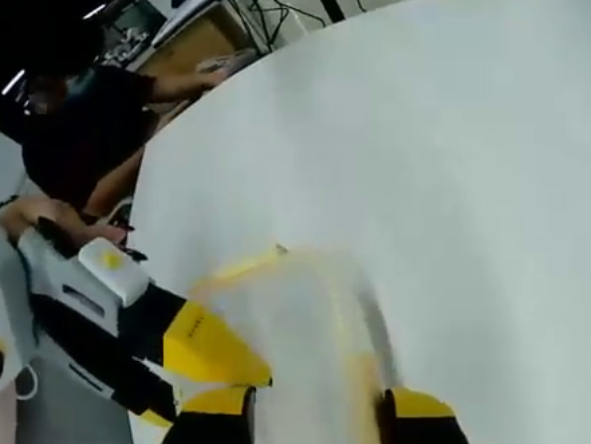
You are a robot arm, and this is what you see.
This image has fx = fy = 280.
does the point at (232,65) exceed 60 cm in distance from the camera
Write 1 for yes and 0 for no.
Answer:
1
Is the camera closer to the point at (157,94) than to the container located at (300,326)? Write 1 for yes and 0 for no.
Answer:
0
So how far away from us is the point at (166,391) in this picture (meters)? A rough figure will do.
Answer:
0.13 m.
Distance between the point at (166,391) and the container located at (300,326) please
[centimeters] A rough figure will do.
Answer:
10 cm.
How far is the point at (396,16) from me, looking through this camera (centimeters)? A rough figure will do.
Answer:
31 cm.
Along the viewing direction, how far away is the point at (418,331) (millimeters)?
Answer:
156 mm.
